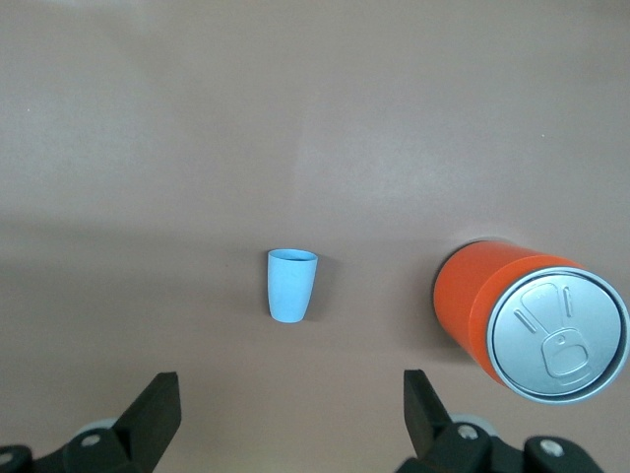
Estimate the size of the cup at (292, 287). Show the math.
Actual span ≈ 11.9 cm
Edges: (292, 249), (292, 322)
Span in pixels = 322 - 249 = 73 px
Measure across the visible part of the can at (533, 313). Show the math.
Actual span ≈ 16.7 cm
Edges: (496, 380), (565, 258)
Span in pixels = sqrt((565 - 496)^2 + (380 - 258)^2) = 140 px
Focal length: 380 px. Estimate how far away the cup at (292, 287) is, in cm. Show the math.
Distance from the camera = focal length * actual span / span in pixels = 380 * 11.9 / 73 = 61.9 cm
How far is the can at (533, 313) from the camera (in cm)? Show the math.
Distance from the camera = focal length * actual span / span in pixels = 380 * 16.7 / 140 = 45.3 cm
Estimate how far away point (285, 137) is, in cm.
61.8
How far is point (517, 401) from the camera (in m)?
0.654
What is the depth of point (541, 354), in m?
0.441
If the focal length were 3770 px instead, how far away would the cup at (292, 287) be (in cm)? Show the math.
Distance from the camera = focal length * actual span / span in pixels = 3770 * 11.9 / 73 = 614.6 cm
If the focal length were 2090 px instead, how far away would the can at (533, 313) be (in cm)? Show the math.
Distance from the camera = focal length * actual span / span in pixels = 2090 * 16.7 / 140 = 249.3 cm
